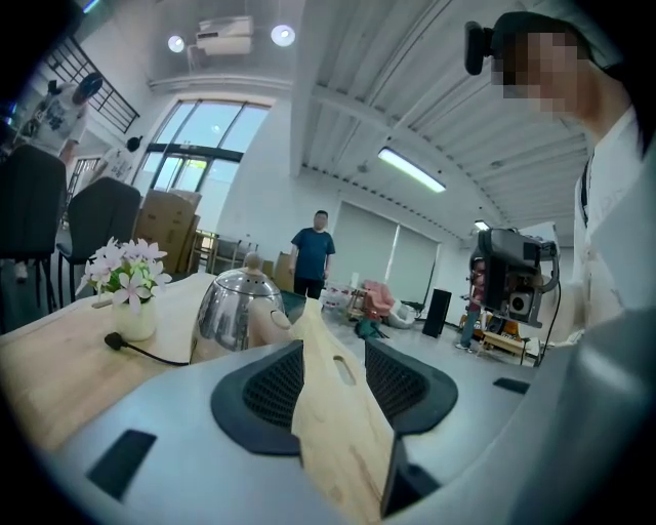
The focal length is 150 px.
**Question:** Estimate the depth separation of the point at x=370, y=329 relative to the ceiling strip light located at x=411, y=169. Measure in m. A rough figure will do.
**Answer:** 0.5

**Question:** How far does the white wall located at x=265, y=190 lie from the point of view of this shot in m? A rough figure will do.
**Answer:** 3.0

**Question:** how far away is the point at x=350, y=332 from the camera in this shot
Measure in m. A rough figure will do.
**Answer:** 2.5

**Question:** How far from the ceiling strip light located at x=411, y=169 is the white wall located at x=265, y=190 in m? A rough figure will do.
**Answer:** 2.8

